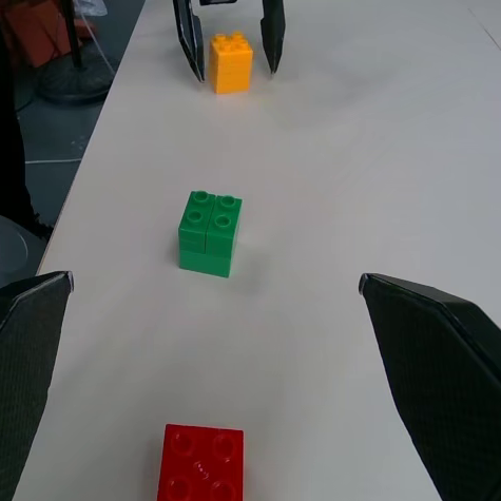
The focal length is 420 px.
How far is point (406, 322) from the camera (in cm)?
8.1
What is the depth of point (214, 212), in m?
0.230
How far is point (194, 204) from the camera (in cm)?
23.3
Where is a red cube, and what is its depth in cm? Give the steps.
Location: (201, 466)
Edge pixels: (160, 465), (243, 465)
Apparent span = 243 − 160 = 83 px
Physical span ≈ 3.0 cm
Distance = focal length × physical span / apparent span = 420 × 3.0 / 83 = 15.2 cm
